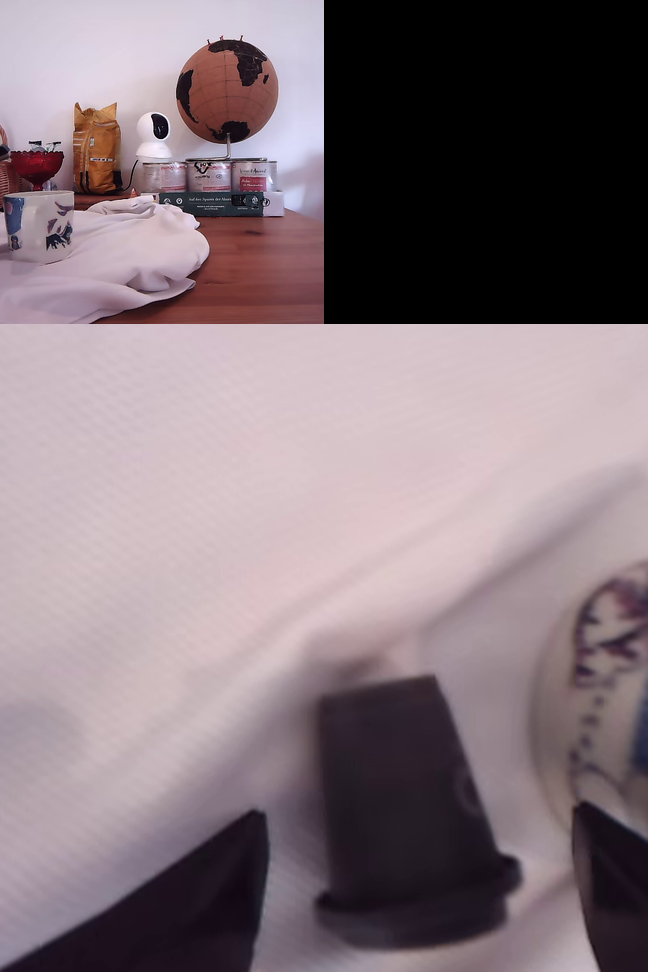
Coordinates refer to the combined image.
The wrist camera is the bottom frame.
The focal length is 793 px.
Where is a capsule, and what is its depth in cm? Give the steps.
Location: (406, 816)
Endpoints: (417, 677), (417, 948)
Size in pixels = 948 - 677 = 271 px
Actual size ≈ 4.7 cm
Depth = focal length · actual size / size in pixels = 793 · 4.7 / 271 = 13.8 cm
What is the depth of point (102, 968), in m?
0.084
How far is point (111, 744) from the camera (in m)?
0.144
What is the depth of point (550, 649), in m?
0.174
